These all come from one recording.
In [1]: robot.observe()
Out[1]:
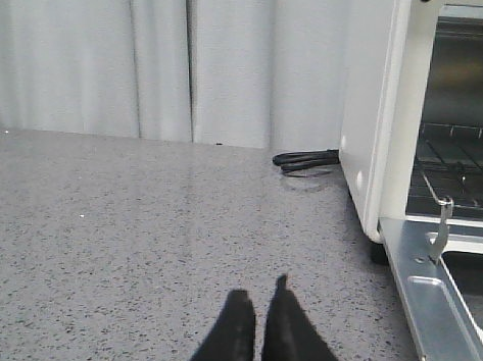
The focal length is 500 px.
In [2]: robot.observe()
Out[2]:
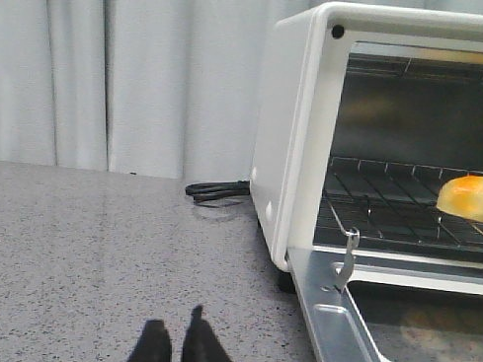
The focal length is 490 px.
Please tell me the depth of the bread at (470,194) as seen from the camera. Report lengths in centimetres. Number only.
31.7

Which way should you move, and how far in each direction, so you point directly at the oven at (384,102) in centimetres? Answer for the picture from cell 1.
right 8.0; up 0.9

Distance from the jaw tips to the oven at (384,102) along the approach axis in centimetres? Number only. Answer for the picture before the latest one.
21.5

